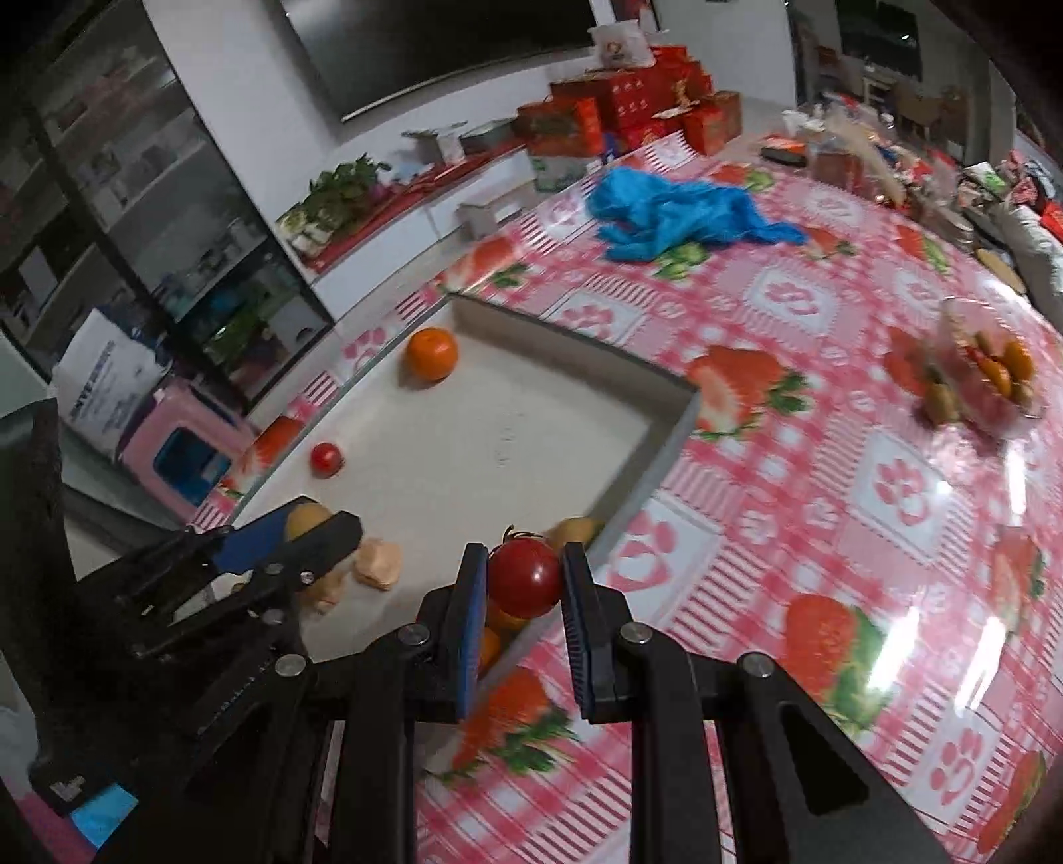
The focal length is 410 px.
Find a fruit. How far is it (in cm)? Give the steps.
Location: (430, 349)
Endpoints: (428, 381), (435, 327)
Apparent size = sqrt((435 - 428)^2 + (381 - 327)^2) = 54 px
True size ≈ 3.9 cm
Depth = focal length * true size / apparent size = 410 * 3.9 / 54 = 29.6 cm
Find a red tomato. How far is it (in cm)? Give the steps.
Location: (522, 568)
Endpoints: (524, 535), (524, 619)
Apparent size = 619 - 535 = 84 px
True size ≈ 2.5 cm
Depth = focal length * true size / apparent size = 410 * 2.5 / 84 = 12.2 cm
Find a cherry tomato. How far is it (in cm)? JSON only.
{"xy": [326, 460], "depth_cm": 26.1}
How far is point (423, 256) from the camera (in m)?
1.49
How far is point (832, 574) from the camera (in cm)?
15.4
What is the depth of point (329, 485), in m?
0.27
